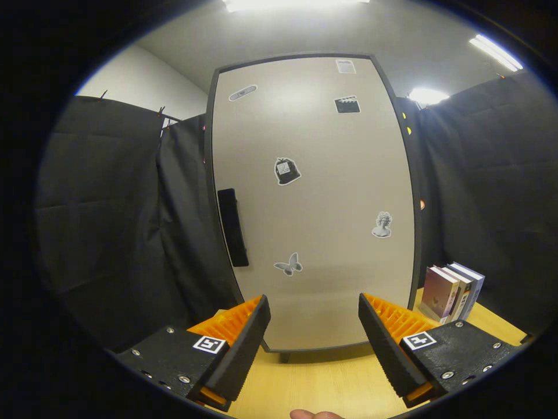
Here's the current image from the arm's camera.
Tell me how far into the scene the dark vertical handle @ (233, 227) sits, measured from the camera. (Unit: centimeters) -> Around 33.5 cm
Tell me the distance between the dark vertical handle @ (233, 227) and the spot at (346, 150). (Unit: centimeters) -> Around 24.8 cm
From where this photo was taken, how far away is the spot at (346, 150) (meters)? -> Around 0.292 m
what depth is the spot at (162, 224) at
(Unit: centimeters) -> Around 110.1 cm
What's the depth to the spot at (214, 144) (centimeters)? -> Around 33.2 cm
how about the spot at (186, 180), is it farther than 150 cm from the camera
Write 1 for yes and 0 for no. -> 0
